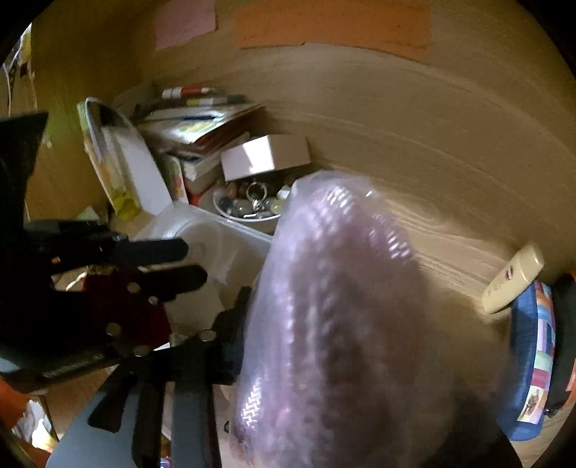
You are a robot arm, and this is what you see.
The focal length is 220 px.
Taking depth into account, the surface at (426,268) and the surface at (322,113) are 216 mm apart.
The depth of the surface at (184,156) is 214 mm.
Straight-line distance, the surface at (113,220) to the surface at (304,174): 332 mm.
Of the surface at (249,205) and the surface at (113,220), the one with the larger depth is the surface at (113,220).
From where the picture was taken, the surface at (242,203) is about 227 mm away.
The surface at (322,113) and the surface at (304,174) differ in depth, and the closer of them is the surface at (322,113).
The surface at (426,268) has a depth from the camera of 230 mm.
